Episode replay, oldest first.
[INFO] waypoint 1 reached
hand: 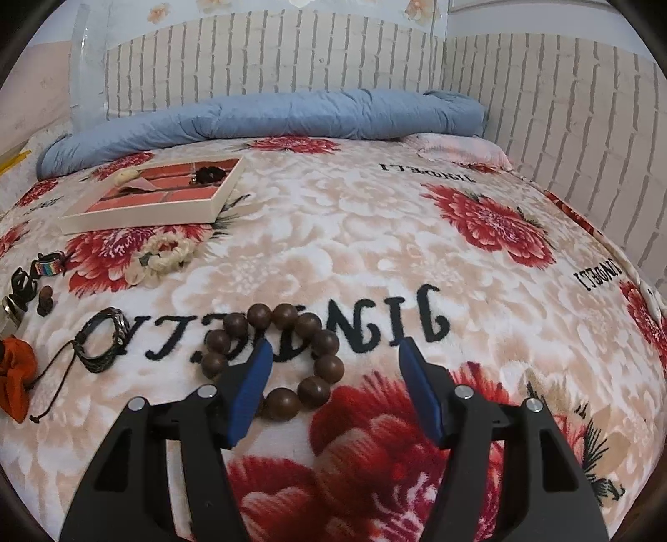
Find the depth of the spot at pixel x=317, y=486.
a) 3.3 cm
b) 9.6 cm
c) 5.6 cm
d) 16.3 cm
b)

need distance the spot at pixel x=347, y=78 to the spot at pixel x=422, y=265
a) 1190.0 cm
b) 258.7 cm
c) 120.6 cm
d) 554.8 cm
c)

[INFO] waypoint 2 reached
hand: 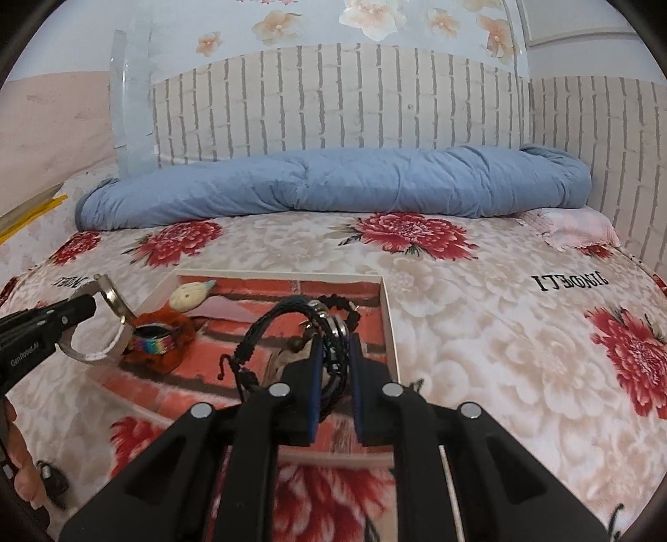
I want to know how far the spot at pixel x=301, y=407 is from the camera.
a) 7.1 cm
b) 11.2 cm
a)

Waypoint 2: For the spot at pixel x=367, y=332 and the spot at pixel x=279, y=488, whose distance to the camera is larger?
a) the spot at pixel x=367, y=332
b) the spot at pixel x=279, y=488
a)

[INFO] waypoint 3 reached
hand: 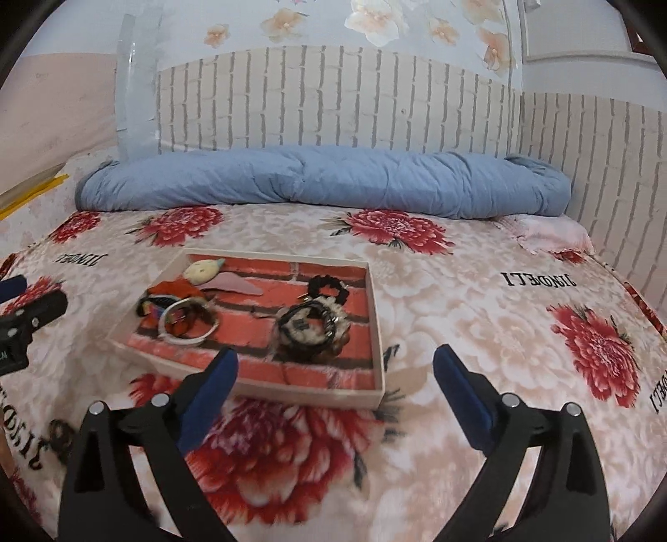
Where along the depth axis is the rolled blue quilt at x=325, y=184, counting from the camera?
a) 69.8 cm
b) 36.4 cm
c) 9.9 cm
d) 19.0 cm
a)

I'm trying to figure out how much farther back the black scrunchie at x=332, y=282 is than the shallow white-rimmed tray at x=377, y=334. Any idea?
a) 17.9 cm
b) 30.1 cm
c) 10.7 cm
c)

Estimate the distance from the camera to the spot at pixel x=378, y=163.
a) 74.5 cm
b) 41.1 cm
a)

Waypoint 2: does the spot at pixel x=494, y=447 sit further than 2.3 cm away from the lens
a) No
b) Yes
b)

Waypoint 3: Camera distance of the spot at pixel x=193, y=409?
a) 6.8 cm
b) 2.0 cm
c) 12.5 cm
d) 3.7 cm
a)

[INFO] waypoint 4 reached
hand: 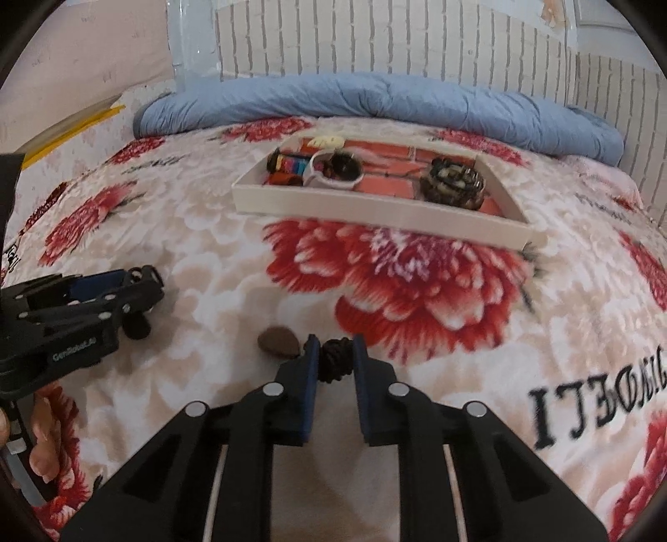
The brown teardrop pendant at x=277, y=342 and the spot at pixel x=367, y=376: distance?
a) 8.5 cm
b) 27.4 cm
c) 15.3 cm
a)

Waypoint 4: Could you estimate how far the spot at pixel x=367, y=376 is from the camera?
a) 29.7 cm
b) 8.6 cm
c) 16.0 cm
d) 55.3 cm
b)

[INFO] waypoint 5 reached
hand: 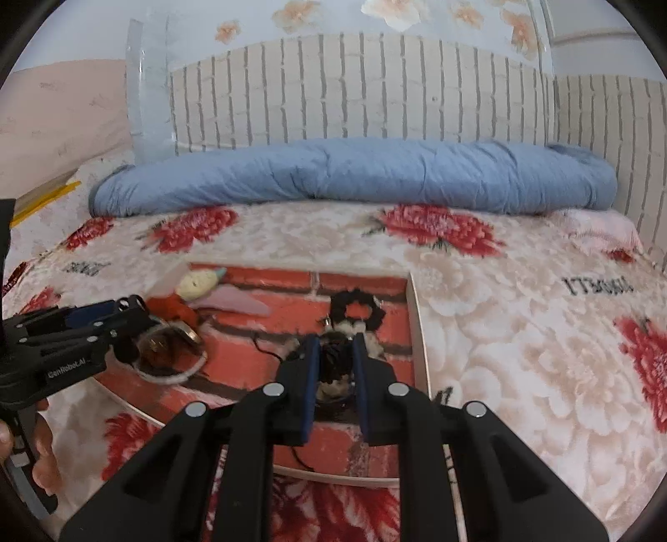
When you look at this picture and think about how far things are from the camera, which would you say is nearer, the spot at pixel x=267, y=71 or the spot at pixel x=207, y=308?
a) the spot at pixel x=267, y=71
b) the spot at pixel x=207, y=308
b)

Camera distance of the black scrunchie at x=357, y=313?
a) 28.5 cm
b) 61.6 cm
a)

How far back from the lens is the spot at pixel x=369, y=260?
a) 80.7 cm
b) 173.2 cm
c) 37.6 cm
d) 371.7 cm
c)

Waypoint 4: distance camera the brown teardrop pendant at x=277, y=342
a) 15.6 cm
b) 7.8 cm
a)

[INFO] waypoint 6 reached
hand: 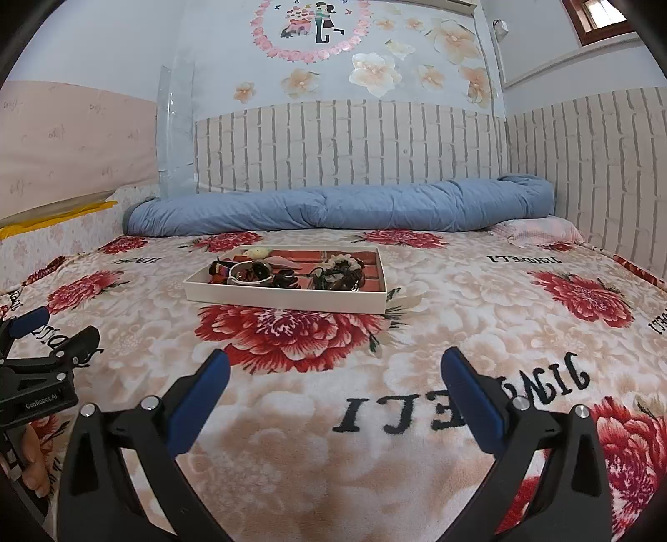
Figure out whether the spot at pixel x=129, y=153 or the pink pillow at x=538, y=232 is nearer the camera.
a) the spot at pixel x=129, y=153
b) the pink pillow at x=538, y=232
b)

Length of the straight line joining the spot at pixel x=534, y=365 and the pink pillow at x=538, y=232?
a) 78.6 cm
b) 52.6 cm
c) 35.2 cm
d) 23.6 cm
a)

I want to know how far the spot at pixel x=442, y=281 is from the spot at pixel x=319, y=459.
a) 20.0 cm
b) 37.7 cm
b)

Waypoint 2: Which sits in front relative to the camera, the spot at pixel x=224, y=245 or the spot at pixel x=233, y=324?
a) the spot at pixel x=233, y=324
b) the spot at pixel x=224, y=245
a)

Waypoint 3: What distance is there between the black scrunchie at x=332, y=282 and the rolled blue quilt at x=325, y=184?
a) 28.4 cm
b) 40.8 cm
b)

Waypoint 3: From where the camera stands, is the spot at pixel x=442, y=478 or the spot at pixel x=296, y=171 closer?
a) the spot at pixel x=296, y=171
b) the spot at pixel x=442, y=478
b)

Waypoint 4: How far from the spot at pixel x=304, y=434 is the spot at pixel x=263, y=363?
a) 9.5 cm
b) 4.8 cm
a)

